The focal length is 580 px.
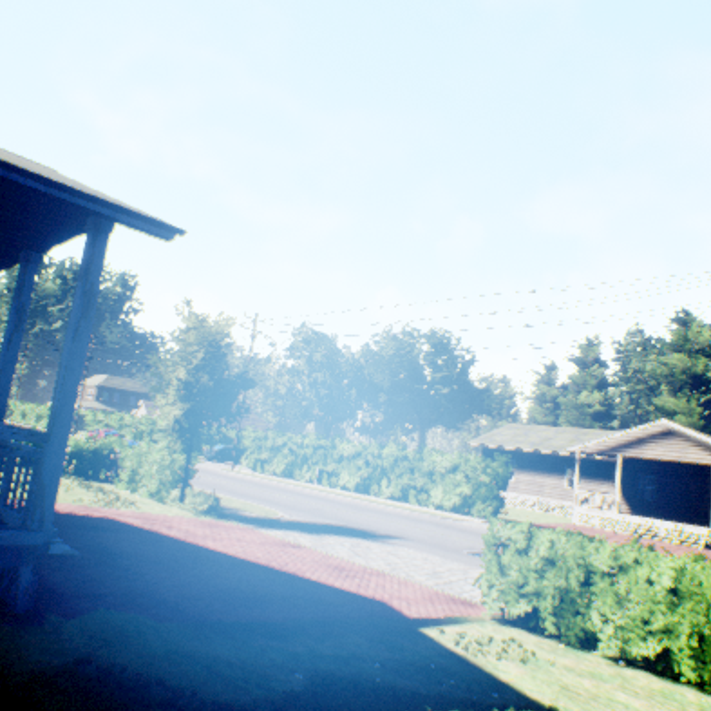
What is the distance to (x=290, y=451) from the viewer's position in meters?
43.9

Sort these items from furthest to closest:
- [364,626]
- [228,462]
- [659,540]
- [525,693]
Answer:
[228,462] > [659,540] > [364,626] > [525,693]

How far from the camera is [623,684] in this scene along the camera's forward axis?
8.16 m

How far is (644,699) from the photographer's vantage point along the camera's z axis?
25.0 feet

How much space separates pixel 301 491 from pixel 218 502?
1512 centimetres

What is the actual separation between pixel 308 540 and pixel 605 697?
35.0 feet

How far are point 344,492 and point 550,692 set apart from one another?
28.6 meters

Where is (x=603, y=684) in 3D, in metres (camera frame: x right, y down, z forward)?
(3.35, 4.48, 7.95)

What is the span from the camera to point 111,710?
4.01 meters

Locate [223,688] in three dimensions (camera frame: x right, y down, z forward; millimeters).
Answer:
(-1076, 2708, 4670)

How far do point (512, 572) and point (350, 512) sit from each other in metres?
15.6

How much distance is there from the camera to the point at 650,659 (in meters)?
9.08

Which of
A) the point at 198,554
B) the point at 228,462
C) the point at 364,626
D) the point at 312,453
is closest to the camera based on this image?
the point at 364,626

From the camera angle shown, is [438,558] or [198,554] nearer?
[198,554]

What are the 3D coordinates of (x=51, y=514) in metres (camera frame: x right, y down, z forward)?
(-3.16, 1.67, 5.93)

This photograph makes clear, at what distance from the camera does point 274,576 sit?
10.5 metres

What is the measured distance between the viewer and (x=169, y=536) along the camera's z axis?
12.8m

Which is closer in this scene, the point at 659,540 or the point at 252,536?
the point at 252,536

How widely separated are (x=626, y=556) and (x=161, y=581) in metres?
7.65

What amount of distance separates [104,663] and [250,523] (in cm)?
1413

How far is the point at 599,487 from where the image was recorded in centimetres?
4048

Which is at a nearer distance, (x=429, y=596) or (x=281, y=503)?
(x=429, y=596)

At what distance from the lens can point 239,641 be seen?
670cm
